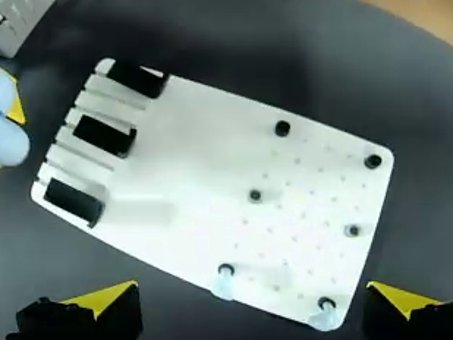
The real-world width of the board is close to 15.7 cm.
